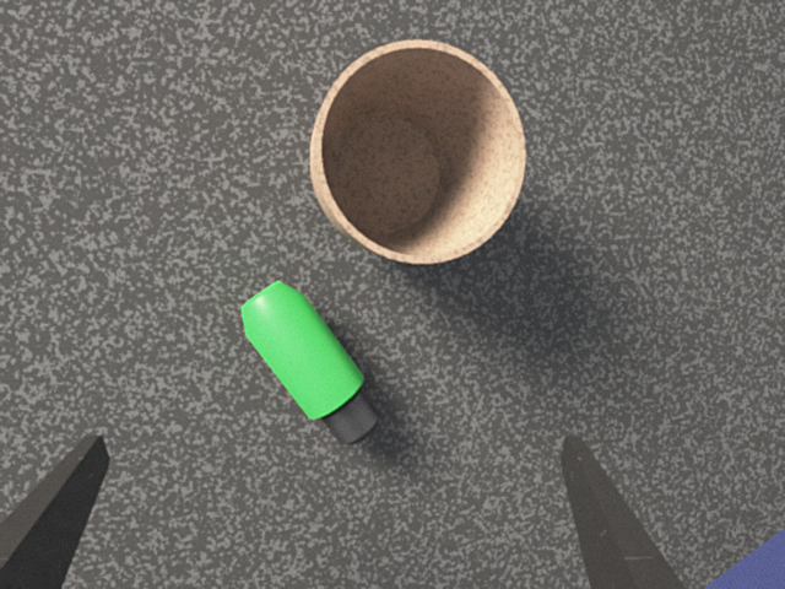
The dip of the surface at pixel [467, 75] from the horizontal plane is 89°.
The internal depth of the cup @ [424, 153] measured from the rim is 4.3cm.
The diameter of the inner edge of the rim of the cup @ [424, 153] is 4.7cm.
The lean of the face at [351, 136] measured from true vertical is 90°.
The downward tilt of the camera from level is 76°.
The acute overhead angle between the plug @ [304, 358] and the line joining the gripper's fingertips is 55°.
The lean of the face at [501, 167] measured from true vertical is 3°.
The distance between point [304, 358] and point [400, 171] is 6.3cm.
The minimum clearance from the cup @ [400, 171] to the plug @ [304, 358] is 2.1cm.
